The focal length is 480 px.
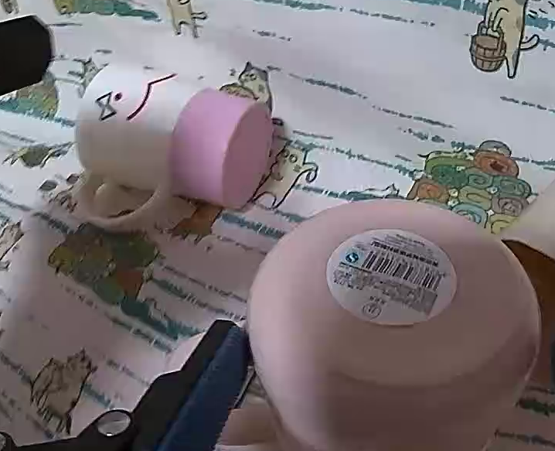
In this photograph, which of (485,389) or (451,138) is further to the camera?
(451,138)

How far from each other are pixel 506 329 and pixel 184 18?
0.268 meters

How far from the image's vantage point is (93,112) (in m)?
0.265

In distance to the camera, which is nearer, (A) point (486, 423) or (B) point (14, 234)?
(A) point (486, 423)

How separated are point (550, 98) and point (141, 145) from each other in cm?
22.5

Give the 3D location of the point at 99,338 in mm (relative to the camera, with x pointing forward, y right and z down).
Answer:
(227, -93, 57)

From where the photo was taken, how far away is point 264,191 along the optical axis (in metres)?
0.301

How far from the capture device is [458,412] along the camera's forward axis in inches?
3.77

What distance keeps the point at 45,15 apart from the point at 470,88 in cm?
33.8

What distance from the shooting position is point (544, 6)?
0.608 ft

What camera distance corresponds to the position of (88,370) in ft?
0.698

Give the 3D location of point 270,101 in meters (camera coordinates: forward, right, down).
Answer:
(0.299, -0.006, -0.078)

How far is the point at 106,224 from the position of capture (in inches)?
10.72

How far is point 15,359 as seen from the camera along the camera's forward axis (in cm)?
21.8

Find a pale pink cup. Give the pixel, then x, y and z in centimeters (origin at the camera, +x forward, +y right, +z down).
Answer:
(393,360), at (10.3, 2.6, 3.1)

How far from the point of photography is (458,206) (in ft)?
0.882

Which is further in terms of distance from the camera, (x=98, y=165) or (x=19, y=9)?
(x=19, y=9)

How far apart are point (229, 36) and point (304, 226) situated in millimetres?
185
